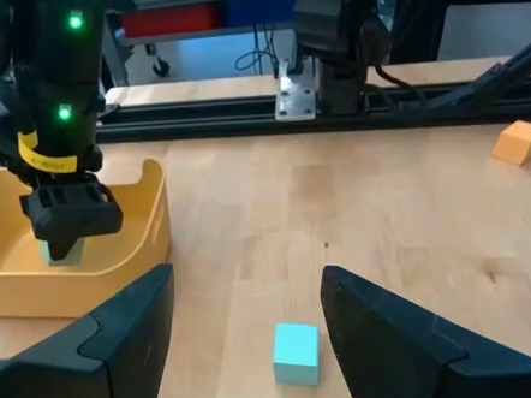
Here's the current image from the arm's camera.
What's the biggest dimension of the light blue cube at column 296, row 348? Answer in millimeters. 41 mm.
In the real world, how wide is the light blue cube at column 296, row 348? Answer in millimeters. 29 mm.
Next: the light blue cube at column 296, row 348 or the orange cube at column 519, row 138, which is closer to the camera? The light blue cube.
